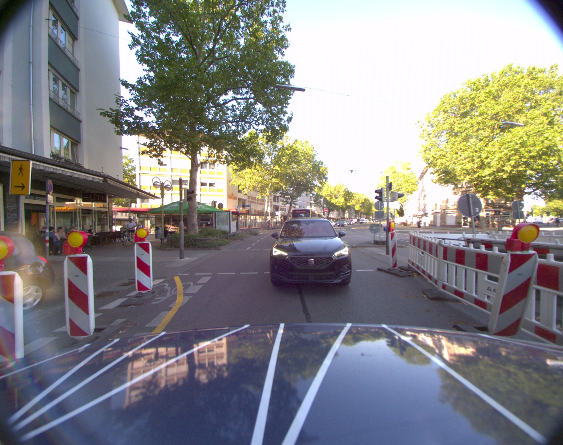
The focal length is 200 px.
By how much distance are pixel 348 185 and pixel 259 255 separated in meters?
74.5

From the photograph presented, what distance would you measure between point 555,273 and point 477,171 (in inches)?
1281

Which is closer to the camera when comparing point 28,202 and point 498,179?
point 28,202

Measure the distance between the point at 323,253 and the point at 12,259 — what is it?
5.48 meters

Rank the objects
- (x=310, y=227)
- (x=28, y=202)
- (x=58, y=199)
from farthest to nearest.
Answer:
1. (x=58, y=199)
2. (x=28, y=202)
3. (x=310, y=227)

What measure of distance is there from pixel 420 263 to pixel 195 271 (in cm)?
675

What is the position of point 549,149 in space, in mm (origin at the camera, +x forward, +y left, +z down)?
(21273, -28749, -8077)

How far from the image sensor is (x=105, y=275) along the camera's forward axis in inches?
250

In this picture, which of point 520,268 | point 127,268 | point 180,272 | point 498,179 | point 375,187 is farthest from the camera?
point 375,187

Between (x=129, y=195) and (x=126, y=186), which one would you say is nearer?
(x=126, y=186)

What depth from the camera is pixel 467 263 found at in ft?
10.2

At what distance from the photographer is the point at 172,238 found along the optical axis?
11174 millimetres

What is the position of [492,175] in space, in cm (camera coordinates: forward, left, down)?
(2569, -2725, -637)

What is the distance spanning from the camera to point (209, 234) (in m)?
12.6

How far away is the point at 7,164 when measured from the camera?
591 cm

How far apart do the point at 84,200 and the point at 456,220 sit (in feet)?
181

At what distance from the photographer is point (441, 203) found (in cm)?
4224

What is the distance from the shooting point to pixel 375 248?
1066 cm

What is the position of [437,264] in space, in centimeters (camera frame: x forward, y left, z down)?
(380, -298, 77)

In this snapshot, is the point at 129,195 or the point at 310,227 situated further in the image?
the point at 129,195

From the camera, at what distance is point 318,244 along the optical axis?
4.92m

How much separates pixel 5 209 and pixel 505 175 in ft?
139

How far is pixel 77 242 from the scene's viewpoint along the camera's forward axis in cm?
947
